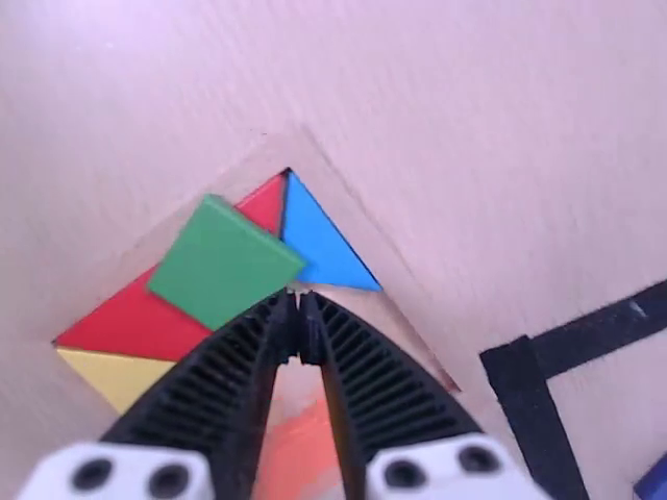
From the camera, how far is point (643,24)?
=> 15.0 centimeters
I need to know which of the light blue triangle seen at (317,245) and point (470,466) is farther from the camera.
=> the light blue triangle seen at (317,245)
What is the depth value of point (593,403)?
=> 18.3 centimeters
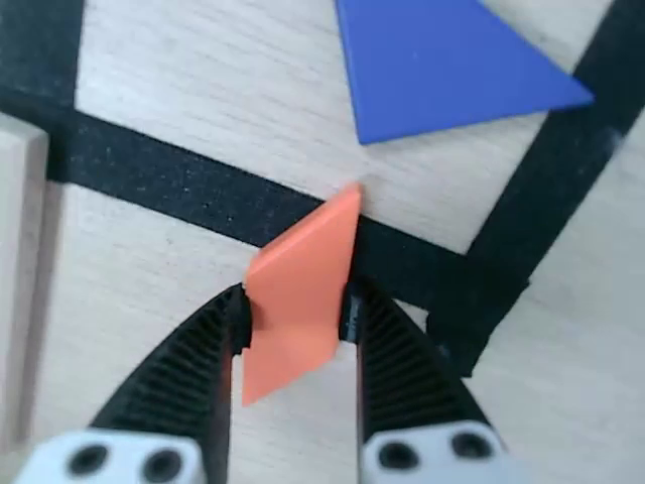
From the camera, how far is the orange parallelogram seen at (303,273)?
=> 11.5 centimeters
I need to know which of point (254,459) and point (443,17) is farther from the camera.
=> point (254,459)
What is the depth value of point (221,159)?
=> 10.8 centimeters
